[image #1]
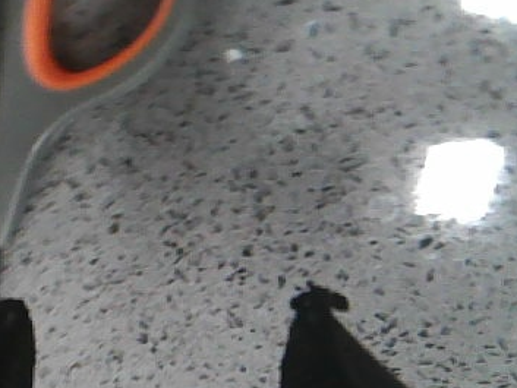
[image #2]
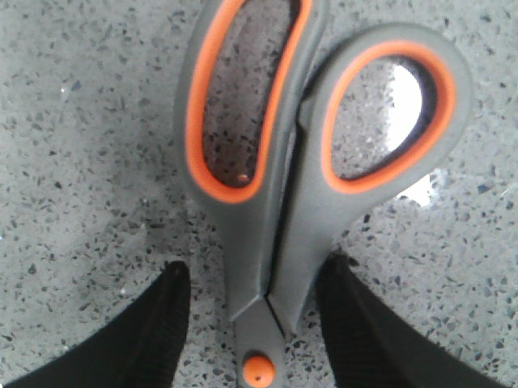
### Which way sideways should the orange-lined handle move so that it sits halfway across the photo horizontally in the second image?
left

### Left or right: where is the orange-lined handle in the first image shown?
left

